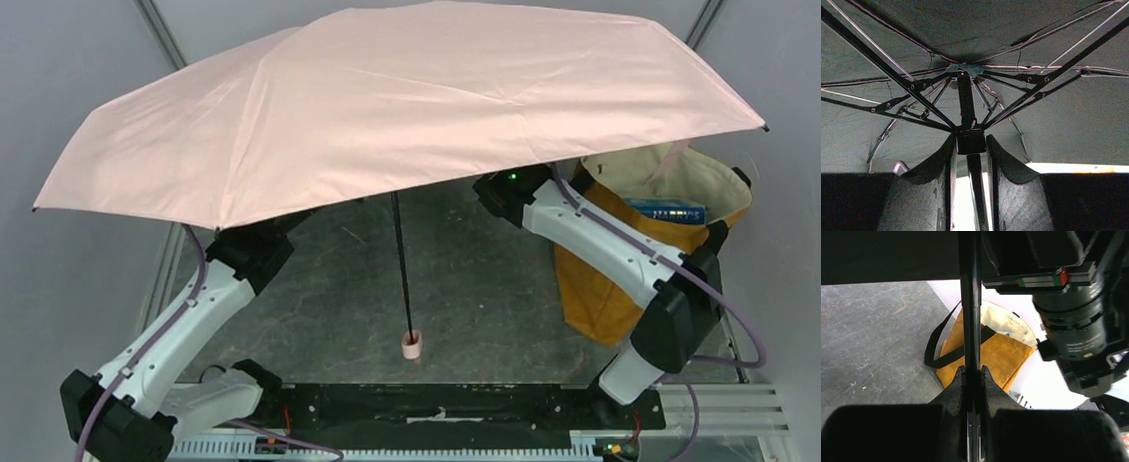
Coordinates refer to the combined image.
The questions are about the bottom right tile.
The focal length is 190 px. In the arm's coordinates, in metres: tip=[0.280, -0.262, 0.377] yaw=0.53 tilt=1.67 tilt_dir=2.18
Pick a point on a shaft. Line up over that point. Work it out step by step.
Shaft: at (969, 303)
Where the gripper would land: (975, 371)
Offset right in the image ≈ -0.042 m
Offset up in the image ≈ -0.009 m, ignoring height (the point only appears above the landing spot because of the viewpoint)
Image right, in the arm's axes = (cos(yaw), sin(yaw)) = (cos(0.53), sin(0.53)) = (0.863, 0.506)
Image up, in the arm's axes = (-sin(yaw), cos(yaw)) = (-0.506, 0.863)
Move = offset right × image right + offset up × image up = -0.042 × (0.863, 0.506) + (-0.009) × (-0.506, 0.863) = (-0.032, -0.029) m
New position = tip + move = (0.280, -0.262) + (-0.032, -0.029) = (0.248, -0.291) m
Distance to move = √((-0.032)² + (-0.029)²) = 0.043 m
Lined up to begin with (within 0.02 m)? 0.043 ≥ 0.02, so no
